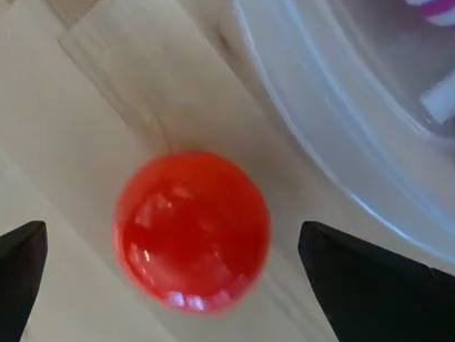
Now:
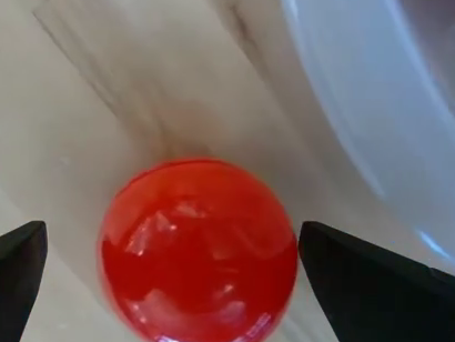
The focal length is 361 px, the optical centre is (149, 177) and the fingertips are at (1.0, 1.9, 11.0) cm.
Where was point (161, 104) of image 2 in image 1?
[160, 109]
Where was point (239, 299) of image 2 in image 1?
[223, 263]
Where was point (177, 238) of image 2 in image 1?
[174, 213]
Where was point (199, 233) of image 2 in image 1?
[191, 210]
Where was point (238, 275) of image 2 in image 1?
[222, 243]
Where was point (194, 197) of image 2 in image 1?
[187, 182]
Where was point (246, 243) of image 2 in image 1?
[228, 217]
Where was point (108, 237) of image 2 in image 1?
[117, 213]
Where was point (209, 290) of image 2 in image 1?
[197, 254]
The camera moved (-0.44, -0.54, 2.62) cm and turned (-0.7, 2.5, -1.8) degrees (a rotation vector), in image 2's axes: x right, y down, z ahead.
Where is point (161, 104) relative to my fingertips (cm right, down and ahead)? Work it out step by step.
Same point in image 1: (160, 109)
Lens distortion: small
With the camera's turn undone = (160, 109) rotated by (0.7, -2.5, 1.8) degrees = (146, 105)
Parallax in x = 146 - 161 = -15 px
Pixels from centre = 146 - 149 = -3 px
Depth = (focal length * move right - pixels from centre * move ahead) / parallax = (361 * (-0.44) - (-3) * 2.62) / (-15) = (-158.84 - (-7.86)) / (-15) = -150.98 / (-15) = 10.1 cm
Right of the camera = (x - centre x) * depth / focal length = (161 - 149) * 10.1 / 361 = 0.3 cm
Down from the camera = (y - centre y) * depth / focal length = (104 - 177) * 10.1 / 361 = -2.0 cm
Offset = (right, down, depth) - fingertips = (0.3, -2.0, 10.1) - (1.0, 1.9, 11.0) = (-0.7, -3.9, -0.9) cm
Would closing now pinch that exact spot? no
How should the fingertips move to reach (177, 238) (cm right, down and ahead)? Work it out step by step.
Same point in image 1: (174, 213)
Lens distortion: small
With the camera's turn undone = (174, 213) rotated by (0.7, -2.5, 1.8) degrees = (157, 209)
Parallax in y = 209 - 238 = -29 px
Pixels from centre = 209 - 177 = 32 px
Depth = (focal length * move down - pixels from centre * move ahead) / parallax = (361 * (-0.54) - 32 * 2.62) / (-29) = (-194.94 - 83.84) / (-29) = -278.78 / (-29) = 9.6 cm
Right of the camera = (x - centre x) * depth / focal length = (177 - 149) * 9.6 / 361 = 0.7 cm
Down from the camera = (y - centre y) * depth / focal length = (238 - 177) * 9.6 / 361 = 1.6 cm
Offset = (right, down, depth) - fingertips = (0.7, 1.6, 9.6) - (1.0, 1.9, 11.0) = (-0.3, -0.3, -1.4) cm
Would closing now pinch that exact spot? yes
